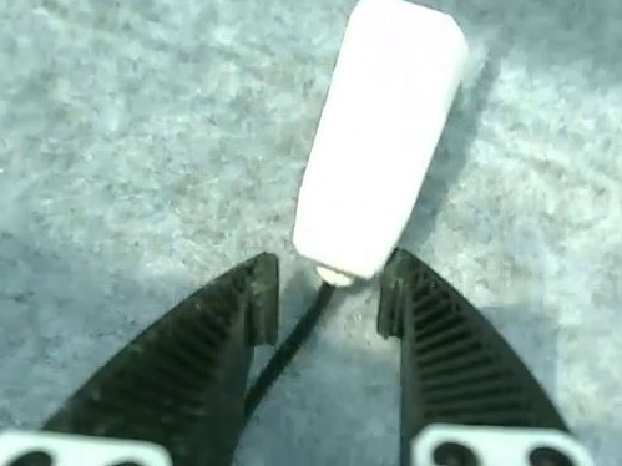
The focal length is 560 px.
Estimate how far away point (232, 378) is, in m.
0.094
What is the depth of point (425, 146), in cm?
11.1
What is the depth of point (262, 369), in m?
0.146
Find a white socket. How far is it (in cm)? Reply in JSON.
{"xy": [385, 135], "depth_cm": 11.0}
